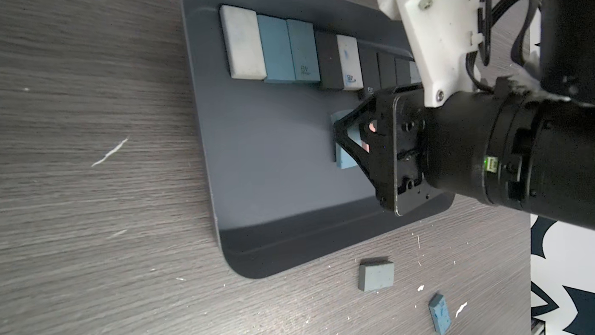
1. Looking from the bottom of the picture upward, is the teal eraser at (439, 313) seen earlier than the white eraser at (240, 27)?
yes
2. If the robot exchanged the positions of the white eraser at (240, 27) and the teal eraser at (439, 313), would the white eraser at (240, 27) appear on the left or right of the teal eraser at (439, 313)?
right
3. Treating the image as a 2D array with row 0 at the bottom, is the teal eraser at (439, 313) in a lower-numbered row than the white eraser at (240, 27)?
yes
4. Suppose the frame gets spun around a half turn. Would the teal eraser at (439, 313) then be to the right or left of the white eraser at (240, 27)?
left
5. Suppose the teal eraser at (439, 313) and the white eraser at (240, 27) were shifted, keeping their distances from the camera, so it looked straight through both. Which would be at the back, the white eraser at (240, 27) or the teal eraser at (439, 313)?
the teal eraser
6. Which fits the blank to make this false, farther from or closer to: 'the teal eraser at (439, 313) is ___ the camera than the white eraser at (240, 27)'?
closer to
